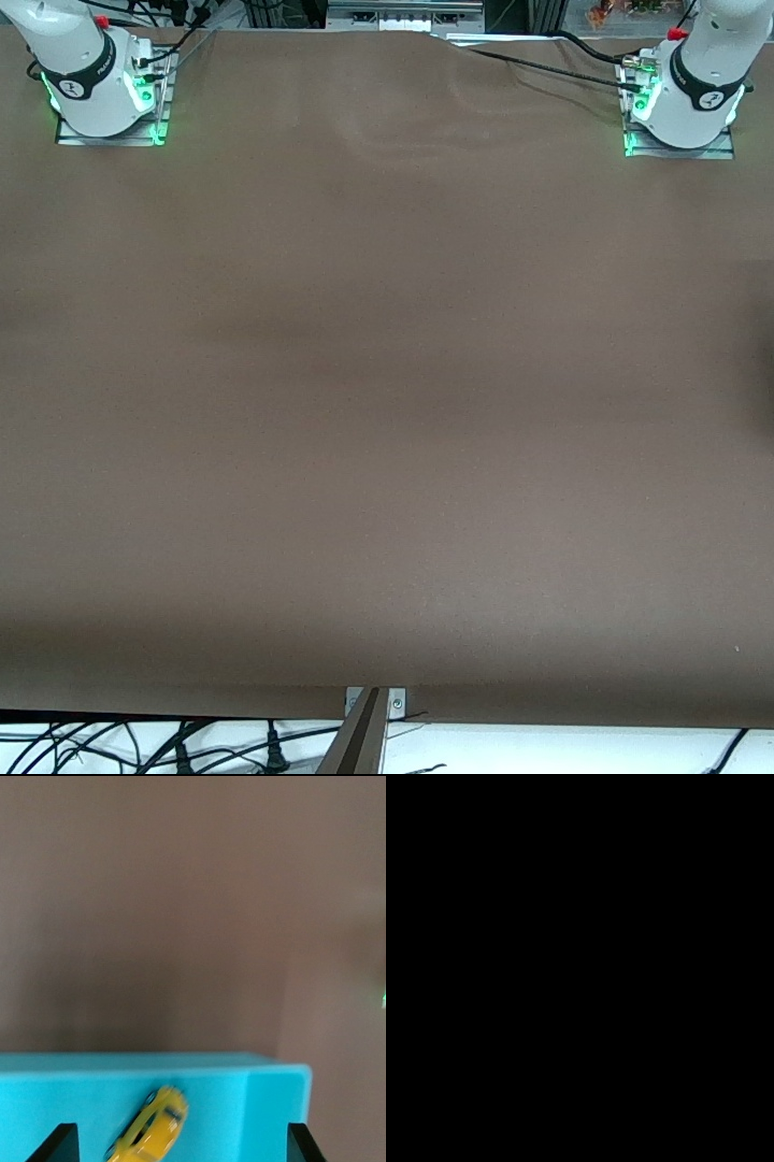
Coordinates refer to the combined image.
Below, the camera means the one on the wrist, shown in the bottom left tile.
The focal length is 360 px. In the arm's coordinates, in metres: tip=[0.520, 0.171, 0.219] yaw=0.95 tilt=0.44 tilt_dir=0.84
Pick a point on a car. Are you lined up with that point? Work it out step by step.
Car: at (148, 1134)
Going straight down, the gripper lands at: (103, 1031)
Error right in the image: about 0.029 m
Error up in the image: about -0.094 m
Image right, in the arm's axes = (cos(yaw), sin(yaw)) = (cos(0.95), sin(0.95)) = (0.582, 0.813)
Image up, in the arm's axes = (-sin(yaw), cos(yaw)) = (-0.813, 0.582)
Move = error right * image right + error up * image up = 0.029 * (0.582, 0.813) + (-0.094) * (-0.813, 0.582) = (0.093, -0.031) m
Target = tip + move = (0.520, 0.171) + (0.093, -0.031) = (0.613, 0.140) m
Length of the move = sqrt(0.093^2 + (-0.031)^2) = 0.098 m
Lined up (within 0.02 m)? 0.098 >= 0.02, so no
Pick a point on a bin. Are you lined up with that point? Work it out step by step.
Bin: at (3, 1112)
Going straight down, the gripper lands at: (103, 1031)
Error right in the image: about -0.096 m
Error up in the image: about -0.063 m
Image right, in the arm's axes = (cos(yaw), sin(yaw)) = (cos(0.95), sin(0.95)) = (0.582, 0.813)
Image up, in the arm's axes = (-sin(yaw), cos(yaw)) = (-0.813, 0.582)
Move = error right * image right + error up * image up = -0.096 * (0.582, 0.813) + (-0.063) * (-0.813, 0.582) = (-0.005, -0.115) m
Target = tip + move = (0.520, 0.171) + (-0.005, -0.115) = (0.515, 0.056) m
Length of the move = sqrt((-0.005)^2 + (-0.115)^2) = 0.115 m
Lined up (within 0.02 m)? 0.115 >= 0.02, so no
